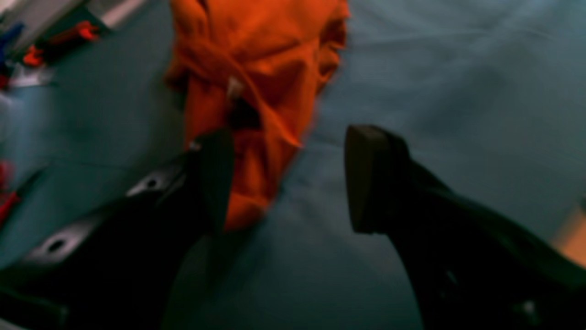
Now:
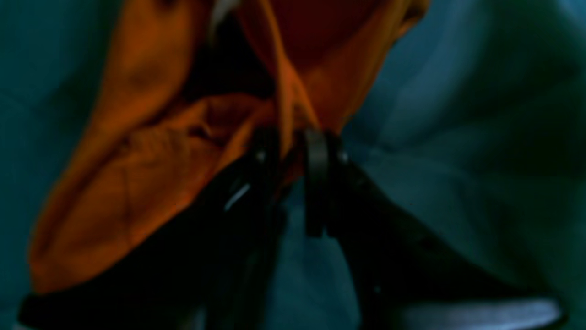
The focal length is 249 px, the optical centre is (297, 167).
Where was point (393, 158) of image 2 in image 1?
[339, 145]
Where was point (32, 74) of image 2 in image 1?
[132, 153]
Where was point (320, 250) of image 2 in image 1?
[310, 202]
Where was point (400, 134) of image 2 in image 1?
[341, 132]
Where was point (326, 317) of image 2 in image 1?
[321, 235]
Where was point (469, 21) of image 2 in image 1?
[365, 67]
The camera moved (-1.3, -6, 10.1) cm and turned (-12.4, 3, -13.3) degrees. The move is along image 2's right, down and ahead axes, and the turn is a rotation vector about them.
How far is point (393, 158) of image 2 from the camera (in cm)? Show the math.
Match in image 1: (339, 145)
Lens distortion: small
With the camera's turn undone = (339, 145) rotated by (12.4, -3, 13.3) degrees = (338, 99)
Parallax in y = 99 - 158 = -59 px
Pixels from centre = 99 - 167 = -68 px
Depth = (focal length × move down - pixels from centre × move ahead) / parallax = (249 × (-6) - (-68) × 10.1) / (-59) = (-1494 - (-686.8)) / (-59) = -807.2 / (-59) = 13.7 cm
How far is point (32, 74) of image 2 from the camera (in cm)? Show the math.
Match in image 1: (132, 153)
Lens distortion: too large to triangulate
Depth by eye ≈ 16.5 cm
